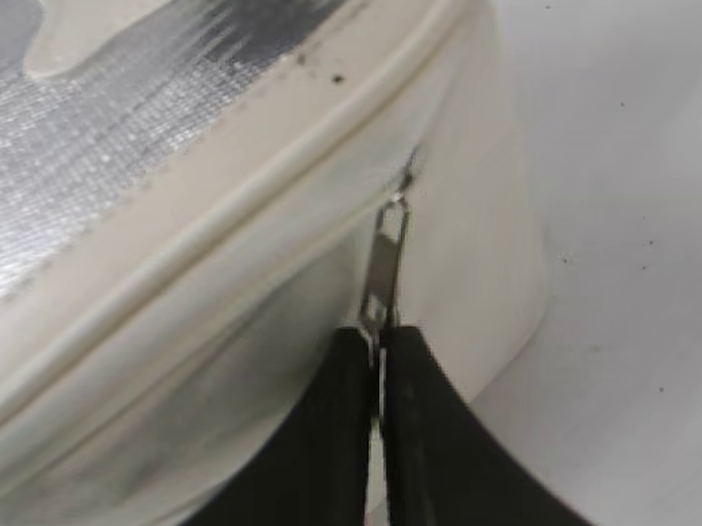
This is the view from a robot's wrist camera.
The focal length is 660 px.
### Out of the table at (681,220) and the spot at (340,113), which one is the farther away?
table at (681,220)

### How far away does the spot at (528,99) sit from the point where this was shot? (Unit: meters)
0.263

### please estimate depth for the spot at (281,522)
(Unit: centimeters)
6.7

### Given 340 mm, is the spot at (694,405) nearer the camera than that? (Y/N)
Y

